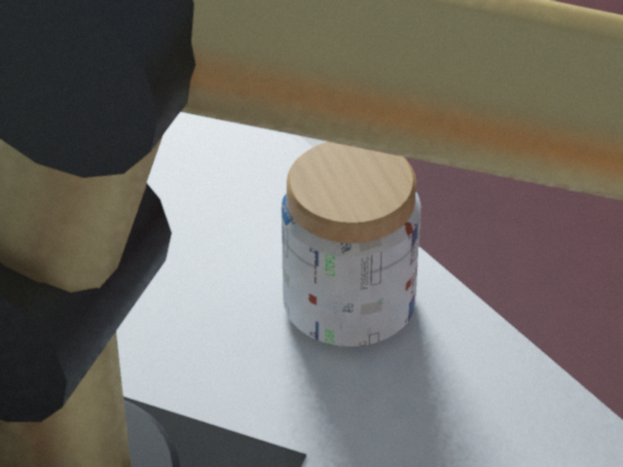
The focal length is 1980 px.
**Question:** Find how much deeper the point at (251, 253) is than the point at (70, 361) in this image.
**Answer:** approx. 30.0 cm

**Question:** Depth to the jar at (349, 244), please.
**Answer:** approx. 101.3 cm

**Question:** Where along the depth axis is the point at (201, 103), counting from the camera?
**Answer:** approx. 71.9 cm

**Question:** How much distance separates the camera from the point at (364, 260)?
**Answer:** approx. 101.6 cm

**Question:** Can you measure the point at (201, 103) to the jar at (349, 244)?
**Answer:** approx. 30.5 cm

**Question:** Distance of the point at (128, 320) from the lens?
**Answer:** approx. 108.3 cm

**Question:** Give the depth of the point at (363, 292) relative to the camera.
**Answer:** approx. 103.2 cm

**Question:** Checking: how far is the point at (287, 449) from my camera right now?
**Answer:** approx. 101.7 cm

